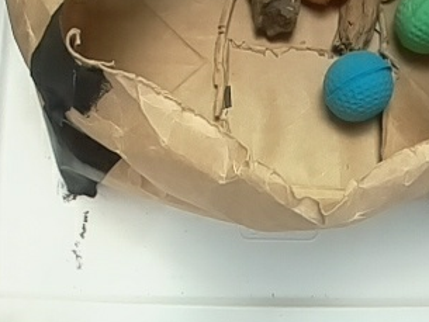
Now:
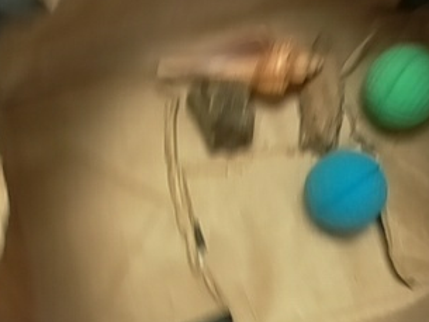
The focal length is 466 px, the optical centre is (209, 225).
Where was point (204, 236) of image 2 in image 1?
[231, 97]
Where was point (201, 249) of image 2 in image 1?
[226, 106]
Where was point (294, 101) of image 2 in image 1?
[336, 13]
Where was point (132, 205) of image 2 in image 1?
[180, 59]
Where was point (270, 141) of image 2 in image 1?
[308, 40]
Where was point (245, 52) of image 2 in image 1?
out of view
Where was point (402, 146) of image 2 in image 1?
[418, 72]
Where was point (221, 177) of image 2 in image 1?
[259, 56]
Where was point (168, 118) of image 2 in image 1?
out of view
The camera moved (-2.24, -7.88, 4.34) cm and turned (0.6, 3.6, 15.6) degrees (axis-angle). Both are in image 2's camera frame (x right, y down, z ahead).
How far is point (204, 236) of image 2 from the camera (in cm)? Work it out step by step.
Match in image 1: (231, 97)
Lens distortion: small
Corrected for the turn = (231, 97) rotated by (-0.6, -3.6, -15.6) degrees = (168, 105)
Disparity in y = 105 - 236 = -131 px
Pixels from centre = 105 - 225 = -120 px
Depth = (focal length * move down - pixels from centre * move ahead) / disparity = (466 * (-7.88) - (-120) * 4.34) / (-131) = (-3672.08 - (-520.8)) / (-131) = -3151.28 / (-131) = 24.1 cm
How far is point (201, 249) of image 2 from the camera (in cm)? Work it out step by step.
Match in image 1: (226, 106)
Lens distortion: small
Corrected for the turn = (226, 106) rotated by (-0.6, -3.6, -15.6) degrees = (165, 115)
Disparity in y = 115 - 249 = -134 px
Pixels from centre = 115 - 225 = -110 px
Depth = (focal length * move down - pixels from centre * move ahead) / disparity = (466 * (-7.88) - (-110) * 4.34) / (-134) = (-3672.08 - (-477.4)) / (-134) = -3194.68 / (-134) = 23.8 cm
